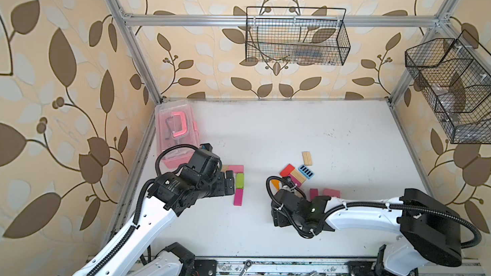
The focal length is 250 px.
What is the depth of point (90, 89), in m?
0.80
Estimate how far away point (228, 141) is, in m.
1.07
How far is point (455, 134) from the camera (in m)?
0.67
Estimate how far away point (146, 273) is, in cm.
55.3
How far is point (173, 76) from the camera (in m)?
1.16
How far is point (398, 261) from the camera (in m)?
0.58
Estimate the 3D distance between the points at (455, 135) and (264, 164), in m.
0.63
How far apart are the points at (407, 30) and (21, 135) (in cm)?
126.6
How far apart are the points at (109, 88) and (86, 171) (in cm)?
31.3
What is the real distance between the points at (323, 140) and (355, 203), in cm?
54.7
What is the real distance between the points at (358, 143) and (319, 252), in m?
0.49
